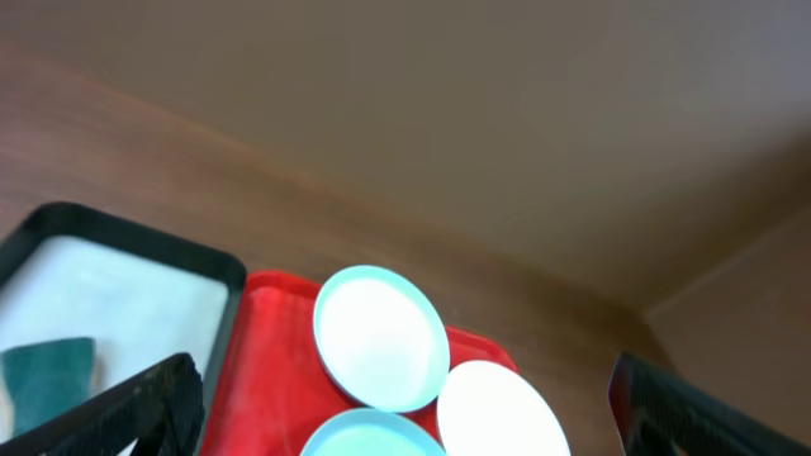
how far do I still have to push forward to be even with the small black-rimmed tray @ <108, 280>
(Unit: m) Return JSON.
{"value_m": 0.252}

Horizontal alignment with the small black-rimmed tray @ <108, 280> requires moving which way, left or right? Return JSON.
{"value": "left"}

